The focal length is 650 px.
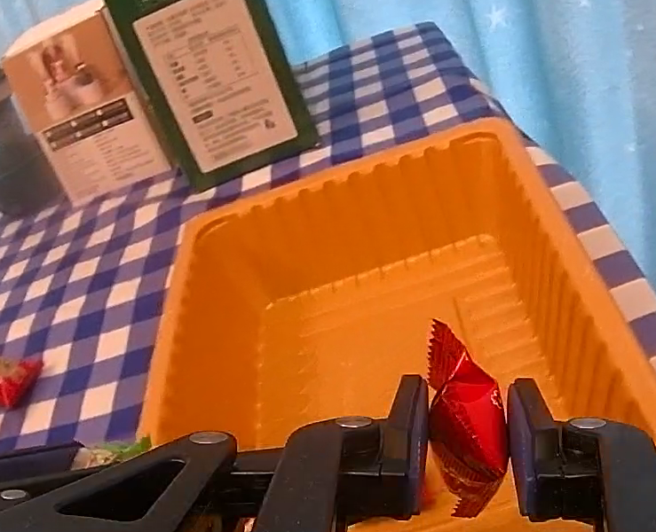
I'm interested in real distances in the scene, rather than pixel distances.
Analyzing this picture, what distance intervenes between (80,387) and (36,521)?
1.331 ft

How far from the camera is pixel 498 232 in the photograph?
0.39 meters

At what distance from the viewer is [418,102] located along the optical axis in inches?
22.77

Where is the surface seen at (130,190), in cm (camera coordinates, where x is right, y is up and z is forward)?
(-20.5, 7.5, 66.4)

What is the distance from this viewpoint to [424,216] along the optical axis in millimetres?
406

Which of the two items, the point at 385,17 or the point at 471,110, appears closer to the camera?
the point at 471,110

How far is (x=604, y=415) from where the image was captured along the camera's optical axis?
23.8cm

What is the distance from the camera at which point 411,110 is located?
576 mm

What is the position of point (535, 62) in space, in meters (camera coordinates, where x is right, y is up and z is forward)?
(0.273, 0.275, 0.835)

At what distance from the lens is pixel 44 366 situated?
47.9 cm

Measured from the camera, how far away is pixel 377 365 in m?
0.36

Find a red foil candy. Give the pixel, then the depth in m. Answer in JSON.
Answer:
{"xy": [470, 411], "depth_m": 0.132}

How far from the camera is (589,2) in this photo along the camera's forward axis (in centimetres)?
73.7

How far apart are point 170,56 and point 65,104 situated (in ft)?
0.58

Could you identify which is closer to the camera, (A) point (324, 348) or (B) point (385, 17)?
(A) point (324, 348)

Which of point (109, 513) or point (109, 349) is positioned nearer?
point (109, 513)

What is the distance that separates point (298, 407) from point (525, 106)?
0.66m

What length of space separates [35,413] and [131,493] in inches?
16.15
